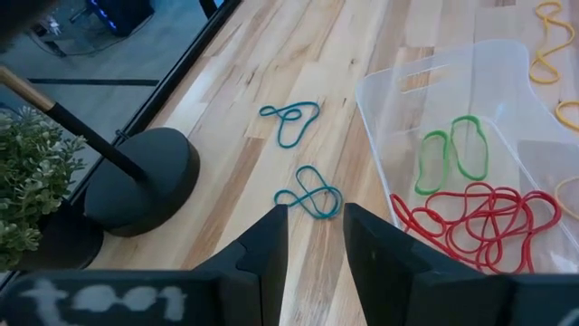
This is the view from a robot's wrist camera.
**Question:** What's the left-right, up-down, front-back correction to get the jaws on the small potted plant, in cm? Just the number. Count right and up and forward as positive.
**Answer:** -25.6, -11.6, +15.5

